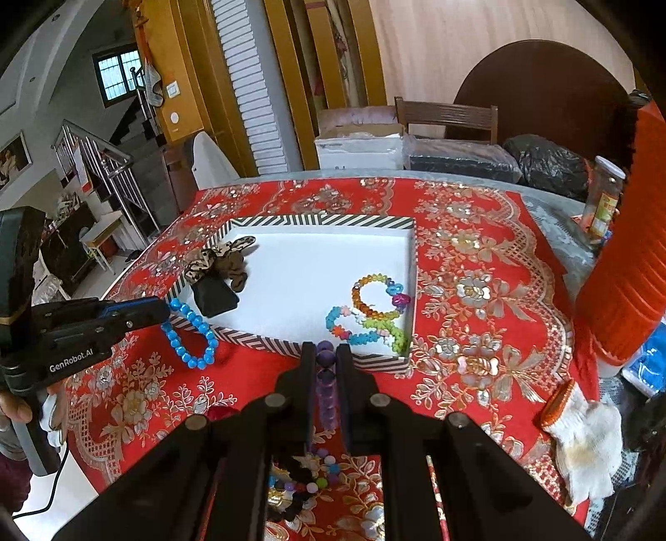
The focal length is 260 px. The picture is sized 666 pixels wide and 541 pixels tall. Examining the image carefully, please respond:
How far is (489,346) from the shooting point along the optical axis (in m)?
0.225

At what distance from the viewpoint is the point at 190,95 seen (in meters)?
0.869

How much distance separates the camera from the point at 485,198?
428 mm

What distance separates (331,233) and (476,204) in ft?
0.978

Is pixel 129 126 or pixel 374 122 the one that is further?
pixel 129 126

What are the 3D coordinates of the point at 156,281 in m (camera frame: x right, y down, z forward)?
(-0.322, -0.006, 0.424)

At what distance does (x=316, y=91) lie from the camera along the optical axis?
952mm

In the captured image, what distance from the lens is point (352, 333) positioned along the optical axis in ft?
0.871

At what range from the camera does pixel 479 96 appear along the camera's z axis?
0.671 metres

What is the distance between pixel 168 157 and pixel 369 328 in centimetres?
147.6

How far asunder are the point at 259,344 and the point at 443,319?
206 millimetres

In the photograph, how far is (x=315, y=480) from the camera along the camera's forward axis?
165 mm

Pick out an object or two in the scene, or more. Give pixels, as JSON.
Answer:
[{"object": "blue bracelet", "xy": [189, 333]}]

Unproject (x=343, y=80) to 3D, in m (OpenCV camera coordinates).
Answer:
(0.091, -0.857, 0.816)

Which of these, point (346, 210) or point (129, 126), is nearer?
point (346, 210)

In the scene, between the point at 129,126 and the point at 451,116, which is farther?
the point at 129,126

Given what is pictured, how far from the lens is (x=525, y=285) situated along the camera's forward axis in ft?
0.869

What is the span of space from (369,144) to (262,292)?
20.63 inches
